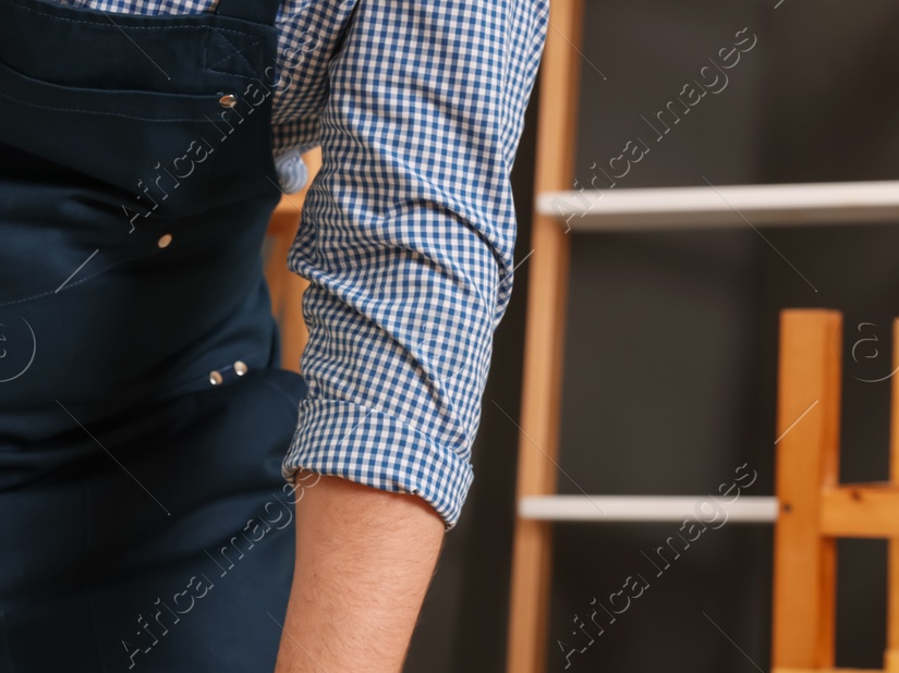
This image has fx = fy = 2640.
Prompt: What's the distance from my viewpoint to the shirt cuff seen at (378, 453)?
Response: 1.38 metres.

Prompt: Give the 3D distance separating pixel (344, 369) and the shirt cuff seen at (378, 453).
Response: 0.06 metres.

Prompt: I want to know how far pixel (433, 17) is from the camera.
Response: 1.41 metres.

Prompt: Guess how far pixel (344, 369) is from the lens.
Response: 1.42 metres.

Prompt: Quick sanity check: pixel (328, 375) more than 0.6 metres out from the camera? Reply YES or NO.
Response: YES.

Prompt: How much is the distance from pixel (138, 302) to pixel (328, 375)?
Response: 0.15 metres.

